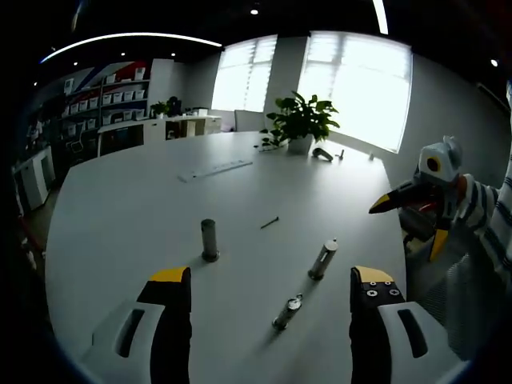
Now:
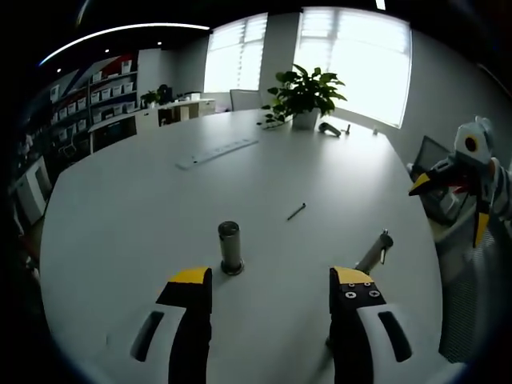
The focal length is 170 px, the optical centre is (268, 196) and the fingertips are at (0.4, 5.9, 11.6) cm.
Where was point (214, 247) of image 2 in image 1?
[199, 241]
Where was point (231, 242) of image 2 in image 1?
[209, 233]
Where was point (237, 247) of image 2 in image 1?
[213, 238]
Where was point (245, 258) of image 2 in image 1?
[220, 250]
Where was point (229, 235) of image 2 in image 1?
[207, 228]
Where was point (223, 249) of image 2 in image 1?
[203, 239]
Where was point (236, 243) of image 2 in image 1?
[212, 235]
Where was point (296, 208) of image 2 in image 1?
[270, 220]
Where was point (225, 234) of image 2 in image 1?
[205, 226]
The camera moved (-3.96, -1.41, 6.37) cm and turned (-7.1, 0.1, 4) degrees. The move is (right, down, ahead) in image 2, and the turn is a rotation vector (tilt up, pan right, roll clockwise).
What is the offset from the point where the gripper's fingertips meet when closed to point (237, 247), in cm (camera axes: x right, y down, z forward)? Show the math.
In image 1: (213, 238)
Lens distortion: small
Corrected for the turn = (213, 238) rotated by (7.1, -0.1, -4) degrees = (216, 220)
Disparity in y = 220 - 247 = -27 px
Pixels from centre = 220 - 196 = 24 px
Depth = (focal length * move down - pixels from centre * move ahead) / disparity = (170 * (-1.41) - 24 * 6.37) / (-27) = (-239.7 - 152.88) / (-27) = -392.58 / (-27) = 14.5 cm
Right of the camera = (x - centre x) * depth / focal length = (237 - 268) * 14.5 / 170 = -2.6 cm
Down from the camera = (y - centre y) * depth / focal length = (247 - 196) * 14.5 / 170 = 4.3 cm
From the fingertips = (right, down, depth) - fingertips = (-2.6, 4.3, 14.5) - (0.4, 5.9, 11.6) = (-3.0, -1.6, 2.9) cm
Between the fingers? no
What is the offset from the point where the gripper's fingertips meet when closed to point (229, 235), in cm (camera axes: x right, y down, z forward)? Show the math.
In image 1: (207, 228)
Lens distortion: small
Corrected for the turn = (207, 228) rotated by (7.1, -0.1, -4) degrees = (209, 211)
Disparity in y = 211 - 235 = -24 px
Pixels from centre = 211 - 196 = 15 px
Depth = (focal length * move down - pixels from centre * move ahead) / disparity = (170 * (-1.41) - 15 * 6.37) / (-24) = (-239.7 - 95.55) / (-24) = -335.25 / (-24) = 14.0 cm
Right of the camera ~ -3.3 cm
Down from the camera ~ 3.4 cm
From the fingertips = (right, down, depth) - fingertips = (-3.3, 3.4, 14.0) - (0.4, 5.9, 11.6) = (-3.7, -2.5, 2.4) cm
Between the fingers? no
